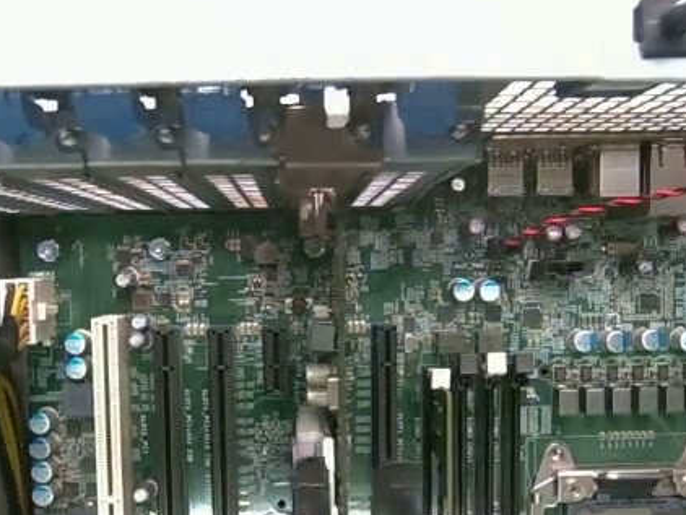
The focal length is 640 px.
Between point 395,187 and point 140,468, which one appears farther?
point 140,468

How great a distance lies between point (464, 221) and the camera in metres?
0.246

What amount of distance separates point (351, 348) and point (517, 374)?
0.061 metres

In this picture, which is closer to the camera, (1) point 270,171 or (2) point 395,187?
(1) point 270,171

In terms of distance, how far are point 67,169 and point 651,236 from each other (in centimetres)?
21.3

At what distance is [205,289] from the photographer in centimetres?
24.0

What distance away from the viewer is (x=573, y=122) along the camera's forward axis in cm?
19.6

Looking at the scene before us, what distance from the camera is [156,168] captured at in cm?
13.7

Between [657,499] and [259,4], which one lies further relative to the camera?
[657,499]

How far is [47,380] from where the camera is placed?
235 millimetres

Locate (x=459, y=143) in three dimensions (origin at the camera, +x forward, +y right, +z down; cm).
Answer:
(13.7, 2.4, -2.4)

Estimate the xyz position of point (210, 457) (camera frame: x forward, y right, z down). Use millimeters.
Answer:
(237, -50, 76)

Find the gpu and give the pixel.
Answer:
(314, 460)

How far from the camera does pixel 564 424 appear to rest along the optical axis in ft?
0.811

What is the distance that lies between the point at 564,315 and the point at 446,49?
176 millimetres

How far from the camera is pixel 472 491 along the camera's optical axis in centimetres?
24.3

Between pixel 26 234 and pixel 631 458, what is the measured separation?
0.813 ft

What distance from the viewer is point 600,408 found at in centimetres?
24.2
